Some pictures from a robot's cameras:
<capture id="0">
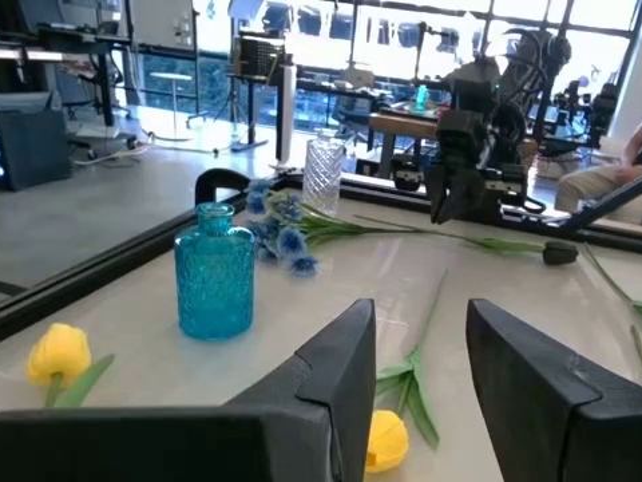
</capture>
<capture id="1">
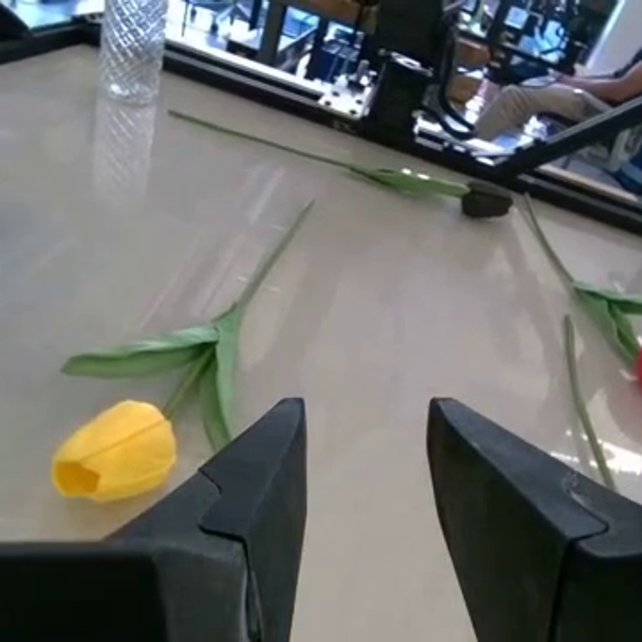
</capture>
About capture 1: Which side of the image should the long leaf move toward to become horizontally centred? right
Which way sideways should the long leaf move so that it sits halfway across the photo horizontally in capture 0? left
